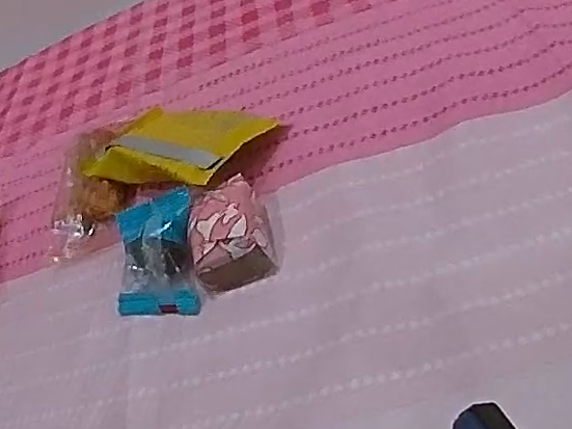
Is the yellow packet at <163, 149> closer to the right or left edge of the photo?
left
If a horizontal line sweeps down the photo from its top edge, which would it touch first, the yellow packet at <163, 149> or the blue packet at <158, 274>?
the yellow packet
